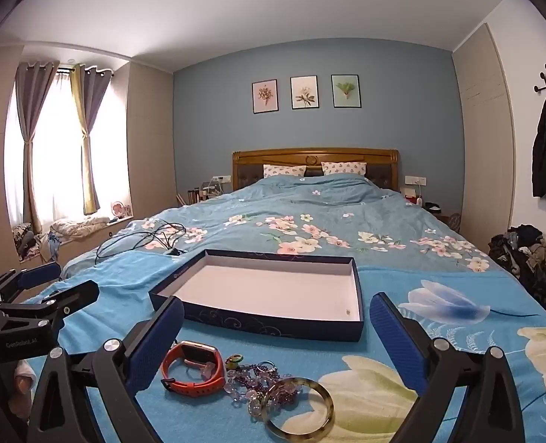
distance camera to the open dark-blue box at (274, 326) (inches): 9.8
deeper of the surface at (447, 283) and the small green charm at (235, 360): surface at (447, 283)
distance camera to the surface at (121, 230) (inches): 41.1
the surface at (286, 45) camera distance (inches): 82.4
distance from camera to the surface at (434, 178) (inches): 78.8
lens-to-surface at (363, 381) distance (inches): 6.7
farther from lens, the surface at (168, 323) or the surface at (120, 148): surface at (120, 148)
